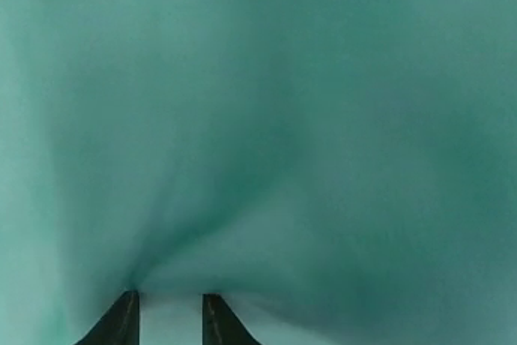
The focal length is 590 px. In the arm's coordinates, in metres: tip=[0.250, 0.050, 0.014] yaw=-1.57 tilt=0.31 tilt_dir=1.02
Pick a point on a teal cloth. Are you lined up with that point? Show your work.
Teal cloth: pixel (331, 93)
Spot straight below the gripper: (182, 267)
Error right in the picture ≈ 0.030 m
Error up in the picture ≈ 0.055 m
Picture right, in the arm's axes = (cos(yaw), sin(yaw)) = (cos(-1.57), sin(-1.57)) = (0.001, -1.000)
Picture up, in the arm's axes = (-sin(yaw), cos(yaw)) = (1.000, 0.001)
Move = error right × picture right + error up × picture up = 0.030 × (0.001, -1.000) + 0.055 × (1.000, 0.001) = (0.055, -0.030) m
Target = tip + move = (0.250, 0.050) + (0.055, -0.030) = (0.305, 0.020) m
Distance to move = √(0.055² + (-0.030)²) = 0.063 m
Lined up (within 0.02 m)? 0.063 ≥ 0.02, so no
